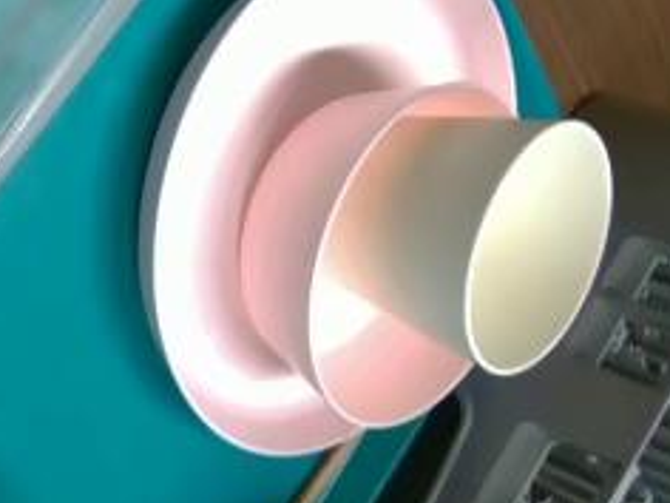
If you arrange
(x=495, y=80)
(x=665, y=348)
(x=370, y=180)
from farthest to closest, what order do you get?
(x=665, y=348) → (x=495, y=80) → (x=370, y=180)

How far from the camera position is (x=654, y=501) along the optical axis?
667 mm

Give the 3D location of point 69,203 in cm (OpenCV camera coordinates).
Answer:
(-7.9, -1.4, 26.6)

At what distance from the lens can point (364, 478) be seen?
0.412m

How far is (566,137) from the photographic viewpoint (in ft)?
0.917

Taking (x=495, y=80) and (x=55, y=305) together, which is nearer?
(x=55, y=305)

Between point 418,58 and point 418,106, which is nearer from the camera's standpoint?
point 418,106

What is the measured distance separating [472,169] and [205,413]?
0.385 ft

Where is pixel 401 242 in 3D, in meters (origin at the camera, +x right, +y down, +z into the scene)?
(0.019, -0.002, 0.279)

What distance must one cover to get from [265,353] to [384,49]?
0.377 feet

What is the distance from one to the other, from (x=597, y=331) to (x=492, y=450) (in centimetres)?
6.8

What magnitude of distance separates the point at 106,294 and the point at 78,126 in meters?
0.055

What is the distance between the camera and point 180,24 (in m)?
0.280

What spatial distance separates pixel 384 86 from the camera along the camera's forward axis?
337 mm

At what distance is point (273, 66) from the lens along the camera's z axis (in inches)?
11.69

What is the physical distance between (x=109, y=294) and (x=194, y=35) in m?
0.084

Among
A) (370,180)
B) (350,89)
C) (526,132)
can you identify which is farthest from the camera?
(350,89)

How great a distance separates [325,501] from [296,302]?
0.150 m

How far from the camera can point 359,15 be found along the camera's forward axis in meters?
0.316

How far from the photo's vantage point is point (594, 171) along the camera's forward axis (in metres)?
0.296

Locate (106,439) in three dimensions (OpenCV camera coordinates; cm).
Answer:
(-7.8, 6.3, 30.1)

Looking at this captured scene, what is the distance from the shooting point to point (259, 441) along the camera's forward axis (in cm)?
32.8
